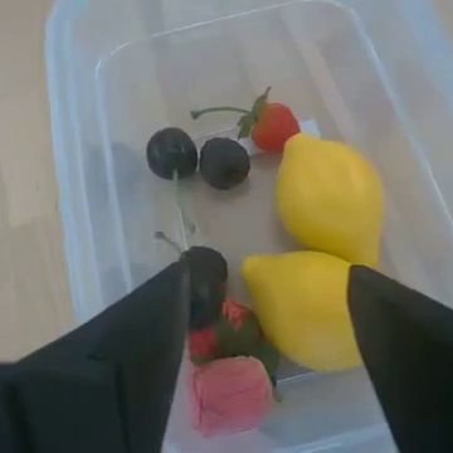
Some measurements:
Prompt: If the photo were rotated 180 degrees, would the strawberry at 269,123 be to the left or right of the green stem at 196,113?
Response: left

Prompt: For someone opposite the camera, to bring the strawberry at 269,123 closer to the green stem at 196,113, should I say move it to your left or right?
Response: right

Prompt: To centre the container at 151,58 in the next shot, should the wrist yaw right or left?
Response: left

